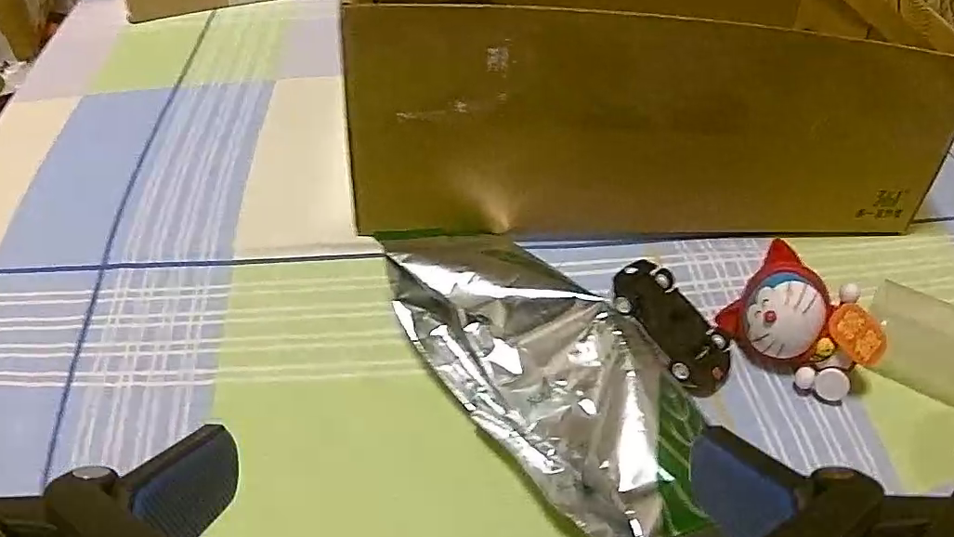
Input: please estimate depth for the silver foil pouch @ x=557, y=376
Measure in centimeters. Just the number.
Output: 25.6
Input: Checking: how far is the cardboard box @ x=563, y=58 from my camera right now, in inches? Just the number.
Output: 10.9
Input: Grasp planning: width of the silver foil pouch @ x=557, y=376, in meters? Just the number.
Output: 0.067
